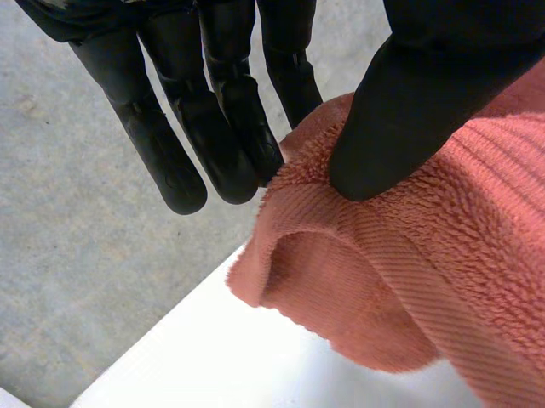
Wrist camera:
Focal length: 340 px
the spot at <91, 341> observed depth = 0.577 m
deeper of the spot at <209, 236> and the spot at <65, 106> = the spot at <209, 236>
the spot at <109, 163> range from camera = 0.563 m
